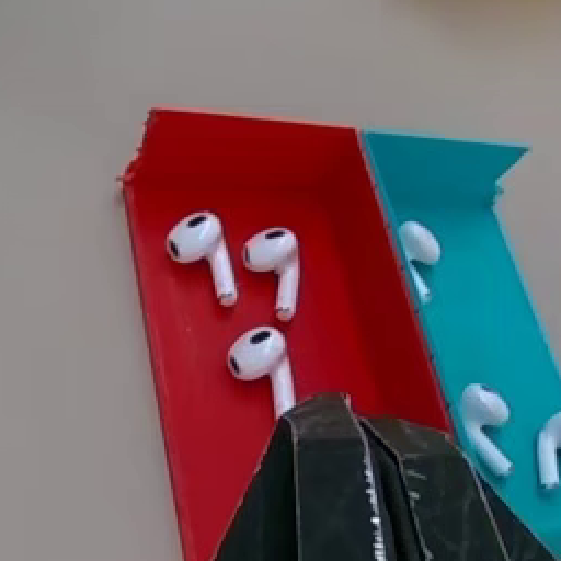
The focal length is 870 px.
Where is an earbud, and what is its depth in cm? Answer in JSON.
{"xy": [257, 356], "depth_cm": 25.7}
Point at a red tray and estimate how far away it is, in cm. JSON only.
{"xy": [264, 174], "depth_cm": 29.7}
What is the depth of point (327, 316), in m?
0.29
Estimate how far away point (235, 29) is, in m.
0.35
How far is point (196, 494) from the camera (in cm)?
24.1
